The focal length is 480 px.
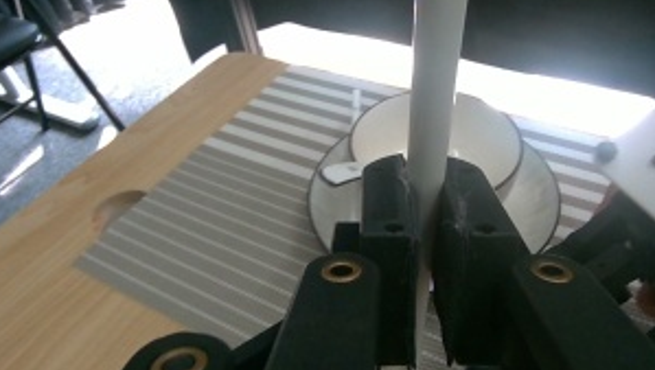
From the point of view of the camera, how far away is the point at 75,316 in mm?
343

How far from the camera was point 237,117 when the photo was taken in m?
0.48

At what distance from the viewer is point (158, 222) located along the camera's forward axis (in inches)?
15.58

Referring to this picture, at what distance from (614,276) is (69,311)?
341mm

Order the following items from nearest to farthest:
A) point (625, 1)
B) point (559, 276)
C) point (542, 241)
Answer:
1. point (559, 276)
2. point (542, 241)
3. point (625, 1)

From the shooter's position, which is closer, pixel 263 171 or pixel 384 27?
pixel 263 171

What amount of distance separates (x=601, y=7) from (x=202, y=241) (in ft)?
3.62

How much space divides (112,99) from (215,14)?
1.758 ft

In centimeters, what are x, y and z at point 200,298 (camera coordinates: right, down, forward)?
(-8.7, 7.9, 33.8)

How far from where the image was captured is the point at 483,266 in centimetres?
7.5

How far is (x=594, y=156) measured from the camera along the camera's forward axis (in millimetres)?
147

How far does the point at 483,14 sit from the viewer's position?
4.009ft

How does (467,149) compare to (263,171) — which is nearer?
(467,149)

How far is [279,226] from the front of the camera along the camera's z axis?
1.229ft

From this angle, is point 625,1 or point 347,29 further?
point 347,29

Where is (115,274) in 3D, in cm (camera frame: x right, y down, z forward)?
(-15.4, 6.6, 36.4)

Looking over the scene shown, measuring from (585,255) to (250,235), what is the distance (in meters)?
0.24

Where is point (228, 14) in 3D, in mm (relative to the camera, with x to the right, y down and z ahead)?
(-280, -492, 1401)

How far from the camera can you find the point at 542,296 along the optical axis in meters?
0.06

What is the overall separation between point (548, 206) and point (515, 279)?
0.28 meters

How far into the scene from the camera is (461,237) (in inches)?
3.05

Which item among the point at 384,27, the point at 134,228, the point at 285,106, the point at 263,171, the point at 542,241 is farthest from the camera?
the point at 384,27

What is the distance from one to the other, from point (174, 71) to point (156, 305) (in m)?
1.58
